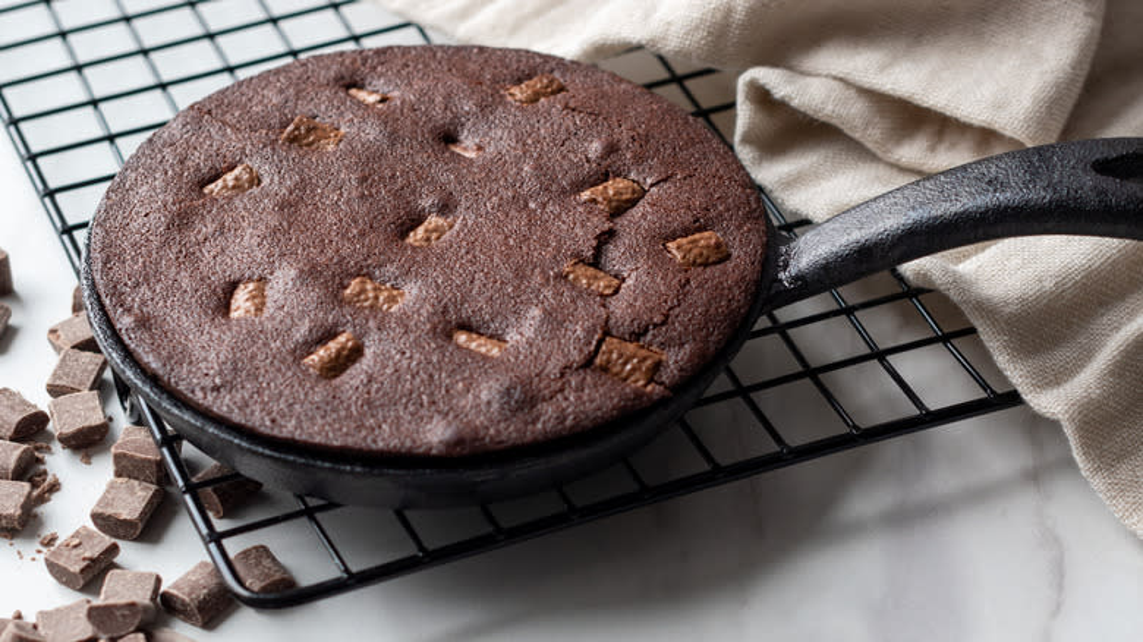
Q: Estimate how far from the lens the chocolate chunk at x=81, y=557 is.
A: 45.3 cm
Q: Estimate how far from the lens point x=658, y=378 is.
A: 43.7 cm
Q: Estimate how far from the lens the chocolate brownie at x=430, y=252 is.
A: 46.3 cm
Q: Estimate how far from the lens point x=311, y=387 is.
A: 43.0 cm
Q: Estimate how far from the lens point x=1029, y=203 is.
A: 45.1 cm
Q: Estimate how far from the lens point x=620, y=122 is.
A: 50.4 cm
